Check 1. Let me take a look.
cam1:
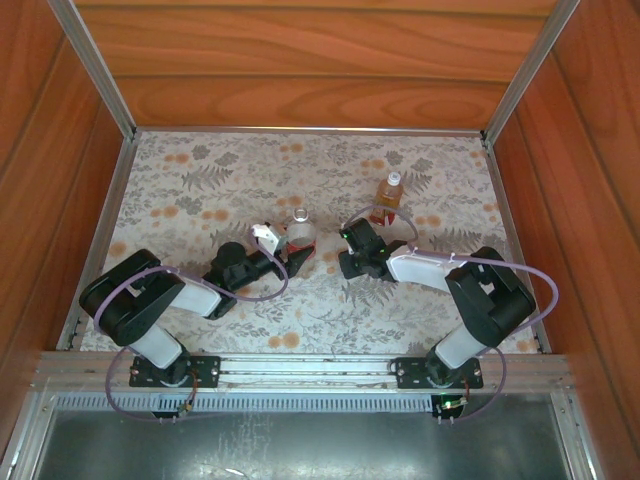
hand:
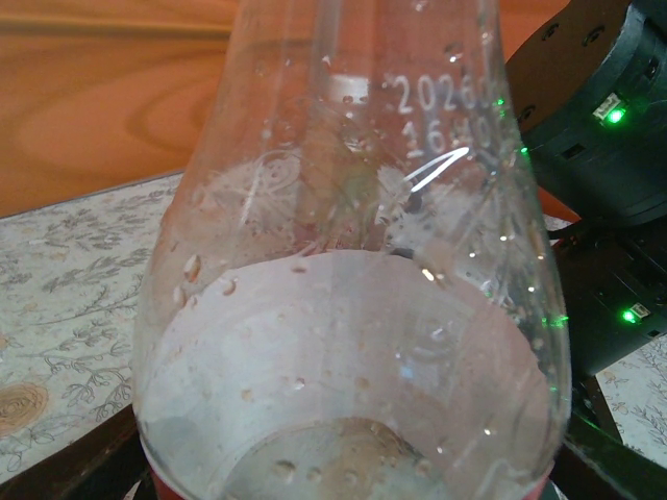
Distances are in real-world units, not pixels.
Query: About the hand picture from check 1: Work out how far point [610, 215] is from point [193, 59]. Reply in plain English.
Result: It's about 599 millimetres.
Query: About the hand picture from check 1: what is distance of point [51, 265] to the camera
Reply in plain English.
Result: Maybe 366 millimetres.
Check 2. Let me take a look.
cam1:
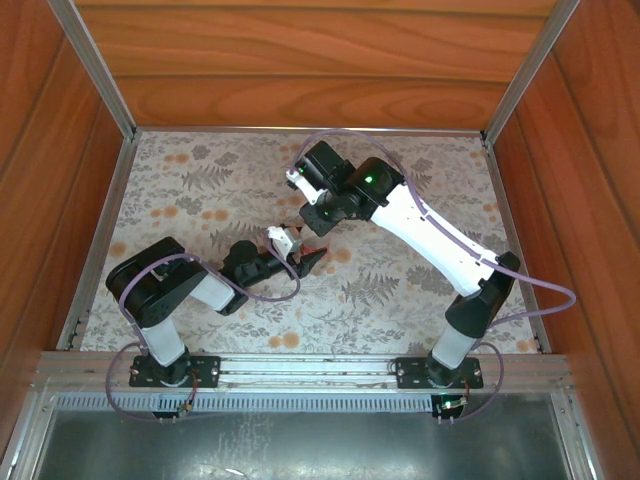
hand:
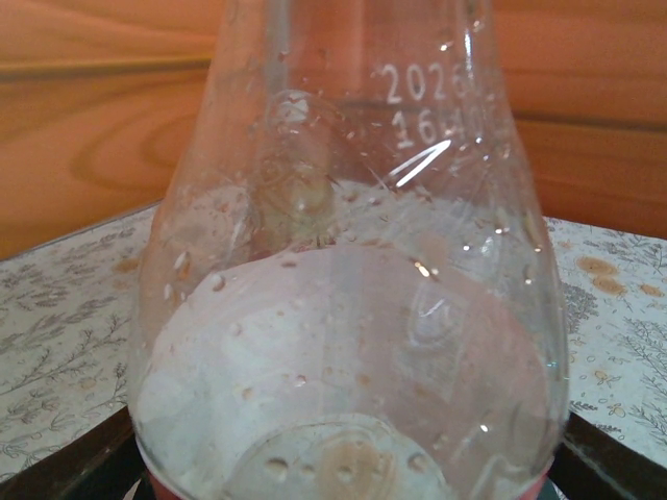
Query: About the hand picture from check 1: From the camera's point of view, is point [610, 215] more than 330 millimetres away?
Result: No
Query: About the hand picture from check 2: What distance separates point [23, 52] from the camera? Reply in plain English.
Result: About 440 millimetres from the camera.
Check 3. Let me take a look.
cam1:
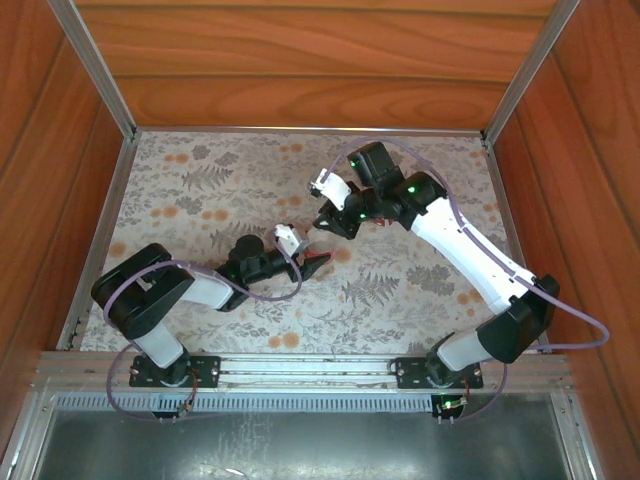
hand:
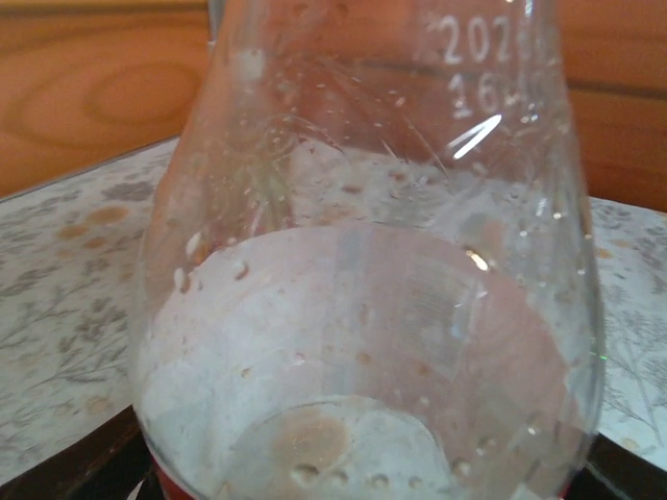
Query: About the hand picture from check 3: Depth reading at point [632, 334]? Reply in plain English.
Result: It's about 312 millimetres away.
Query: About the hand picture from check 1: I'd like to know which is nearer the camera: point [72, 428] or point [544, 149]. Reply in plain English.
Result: Looks like point [544, 149].
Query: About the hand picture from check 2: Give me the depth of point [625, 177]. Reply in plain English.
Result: I'd say 536 millimetres.
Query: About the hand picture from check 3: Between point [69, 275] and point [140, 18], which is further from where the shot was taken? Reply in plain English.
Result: Probably point [140, 18].
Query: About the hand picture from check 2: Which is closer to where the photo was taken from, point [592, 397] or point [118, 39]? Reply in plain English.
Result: Point [592, 397], it seems.
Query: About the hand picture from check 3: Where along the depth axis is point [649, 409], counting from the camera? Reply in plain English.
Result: Somewhere near 256 millimetres.
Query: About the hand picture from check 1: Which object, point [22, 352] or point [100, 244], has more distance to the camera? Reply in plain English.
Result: Point [100, 244] lies farther out.
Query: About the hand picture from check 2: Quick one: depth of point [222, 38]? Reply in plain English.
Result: Depth: 632 millimetres.
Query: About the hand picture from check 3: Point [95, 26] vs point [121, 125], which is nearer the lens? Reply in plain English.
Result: Point [95, 26] is the nearer one.
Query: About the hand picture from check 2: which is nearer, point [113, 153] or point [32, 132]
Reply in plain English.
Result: Point [32, 132] is closest.
